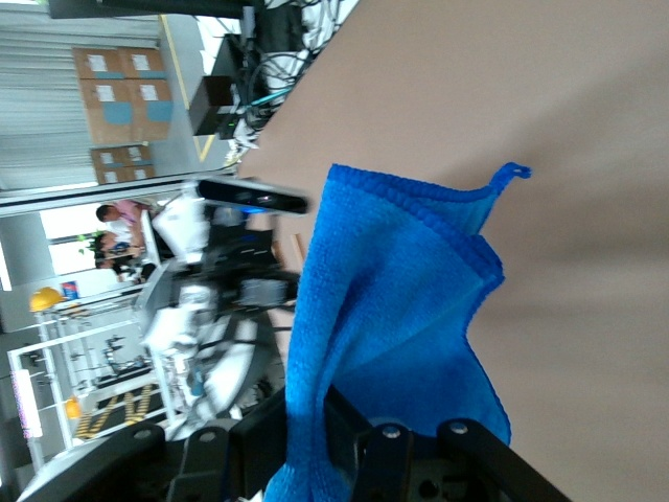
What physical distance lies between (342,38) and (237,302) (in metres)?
0.53

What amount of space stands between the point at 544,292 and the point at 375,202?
14.90 inches

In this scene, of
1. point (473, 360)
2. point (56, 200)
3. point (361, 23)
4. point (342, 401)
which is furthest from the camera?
point (56, 200)

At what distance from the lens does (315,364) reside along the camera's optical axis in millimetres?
130

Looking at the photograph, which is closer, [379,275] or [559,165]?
[379,275]

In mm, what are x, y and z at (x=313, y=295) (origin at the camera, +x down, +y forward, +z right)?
(14, 131, -8)

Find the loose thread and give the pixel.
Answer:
(511, 173)

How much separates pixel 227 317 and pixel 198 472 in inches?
7.77

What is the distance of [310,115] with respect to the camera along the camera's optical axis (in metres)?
0.75

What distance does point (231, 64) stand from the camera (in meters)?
0.91

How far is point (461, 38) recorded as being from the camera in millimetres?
464

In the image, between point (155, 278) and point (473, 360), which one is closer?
point (473, 360)

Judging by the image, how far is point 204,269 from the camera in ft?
0.85

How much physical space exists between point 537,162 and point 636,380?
0.768 feet

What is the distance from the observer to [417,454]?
0.343 feet

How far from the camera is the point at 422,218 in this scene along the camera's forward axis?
5.46 inches

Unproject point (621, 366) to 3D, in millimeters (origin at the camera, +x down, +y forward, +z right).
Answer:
(113, 397, 282)

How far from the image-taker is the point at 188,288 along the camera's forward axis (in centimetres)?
26.7
